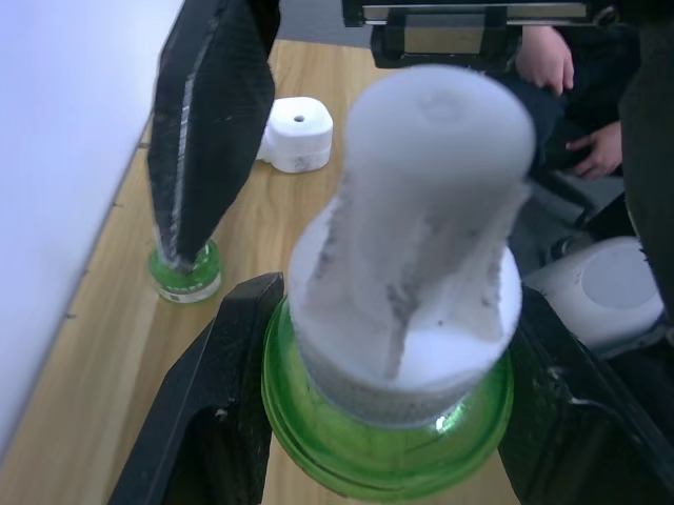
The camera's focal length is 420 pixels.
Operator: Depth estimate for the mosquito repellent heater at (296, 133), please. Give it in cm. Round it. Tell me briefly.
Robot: I'd say 33 cm.
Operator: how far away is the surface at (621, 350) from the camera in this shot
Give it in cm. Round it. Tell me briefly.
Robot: That's 32 cm.
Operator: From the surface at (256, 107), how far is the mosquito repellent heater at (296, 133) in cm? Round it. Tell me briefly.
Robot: Around 25 cm, point to point.
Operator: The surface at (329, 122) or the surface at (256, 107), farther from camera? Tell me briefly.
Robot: The surface at (329, 122) is the farther one.
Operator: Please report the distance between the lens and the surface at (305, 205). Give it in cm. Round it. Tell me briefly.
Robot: The camera is 34 cm from the surface at (305, 205).
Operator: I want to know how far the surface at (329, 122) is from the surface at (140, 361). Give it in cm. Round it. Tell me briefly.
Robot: Close to 23 cm.
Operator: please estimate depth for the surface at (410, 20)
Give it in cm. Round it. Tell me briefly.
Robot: The camera is 10 cm from the surface at (410, 20).
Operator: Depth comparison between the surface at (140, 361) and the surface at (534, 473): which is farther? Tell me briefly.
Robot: It would be the surface at (140, 361).
